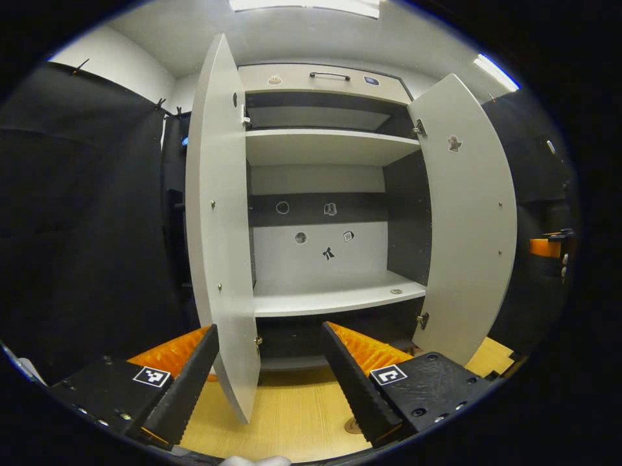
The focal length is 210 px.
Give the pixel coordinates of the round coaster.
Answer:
(352, 425)

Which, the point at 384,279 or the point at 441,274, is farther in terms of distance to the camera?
the point at 384,279

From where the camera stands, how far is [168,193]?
0.934 meters

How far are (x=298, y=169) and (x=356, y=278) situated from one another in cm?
45.8

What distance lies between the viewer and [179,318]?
3.308ft

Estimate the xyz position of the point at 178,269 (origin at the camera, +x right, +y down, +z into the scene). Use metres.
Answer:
(-0.750, 0.241, 1.011)

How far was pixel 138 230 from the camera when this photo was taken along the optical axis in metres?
0.739

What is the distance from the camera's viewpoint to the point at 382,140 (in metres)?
0.468

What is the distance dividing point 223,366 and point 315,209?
1.980 ft

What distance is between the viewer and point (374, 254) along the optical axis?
0.768 metres

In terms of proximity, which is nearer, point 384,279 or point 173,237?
point 384,279

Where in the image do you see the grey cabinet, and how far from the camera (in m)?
(332, 162), 0.681 m

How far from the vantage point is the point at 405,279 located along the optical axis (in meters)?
0.617

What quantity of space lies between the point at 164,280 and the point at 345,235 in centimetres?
97.8

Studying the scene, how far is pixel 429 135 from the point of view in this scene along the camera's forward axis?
0.417 meters

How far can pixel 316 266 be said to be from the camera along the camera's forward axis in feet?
2.391

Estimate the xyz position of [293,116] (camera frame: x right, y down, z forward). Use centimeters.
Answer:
(-3.8, -41.3, 55.8)

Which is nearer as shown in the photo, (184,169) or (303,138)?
(303,138)

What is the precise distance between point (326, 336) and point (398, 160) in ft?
2.192
